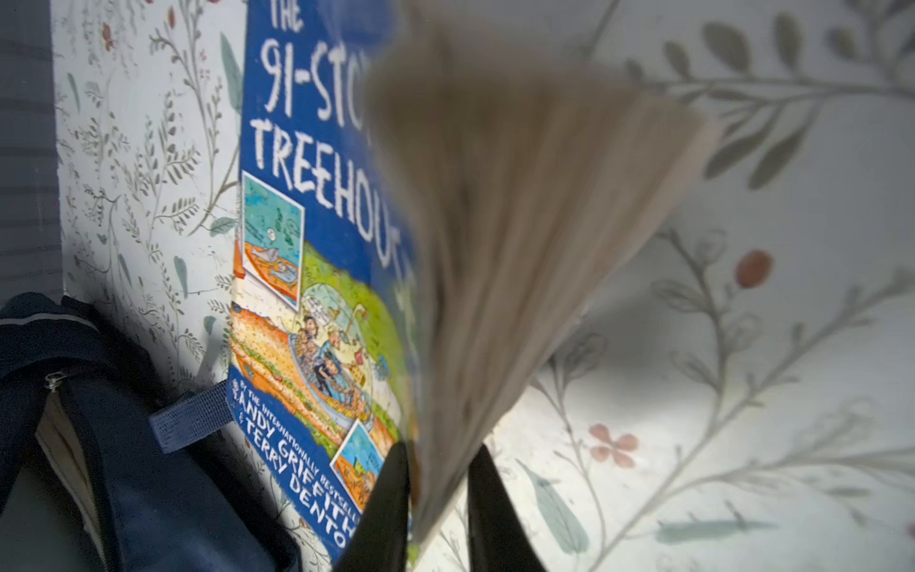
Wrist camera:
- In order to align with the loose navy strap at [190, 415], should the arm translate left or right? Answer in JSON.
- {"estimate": "left"}
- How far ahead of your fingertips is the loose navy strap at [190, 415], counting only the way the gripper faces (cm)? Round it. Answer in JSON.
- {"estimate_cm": 9}
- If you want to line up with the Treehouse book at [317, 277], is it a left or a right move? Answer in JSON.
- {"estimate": "left"}
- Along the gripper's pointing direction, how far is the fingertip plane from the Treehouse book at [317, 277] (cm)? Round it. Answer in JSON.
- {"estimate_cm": 4}
